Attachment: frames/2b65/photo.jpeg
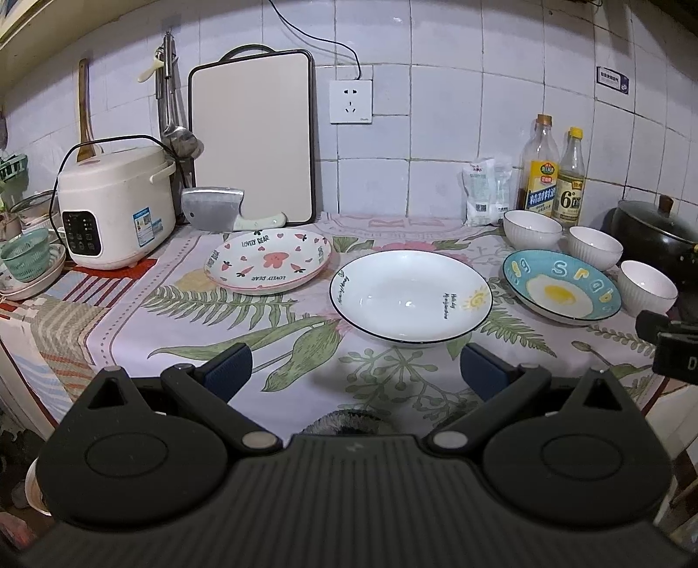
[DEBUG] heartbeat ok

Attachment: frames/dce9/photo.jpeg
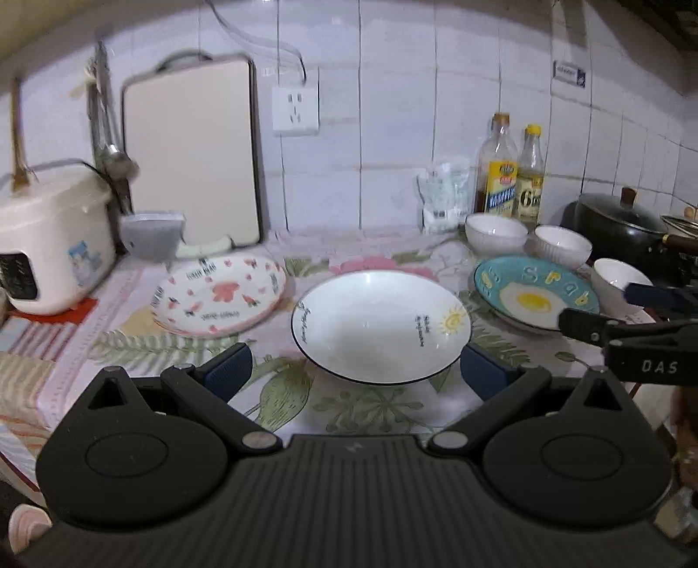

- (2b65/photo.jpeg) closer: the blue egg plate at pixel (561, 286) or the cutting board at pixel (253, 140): the blue egg plate
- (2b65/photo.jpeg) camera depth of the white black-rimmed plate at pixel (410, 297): 42.3 cm
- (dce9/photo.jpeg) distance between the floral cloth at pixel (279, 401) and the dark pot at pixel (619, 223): 67.4 cm
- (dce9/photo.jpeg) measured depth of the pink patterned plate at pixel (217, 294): 44.9 cm
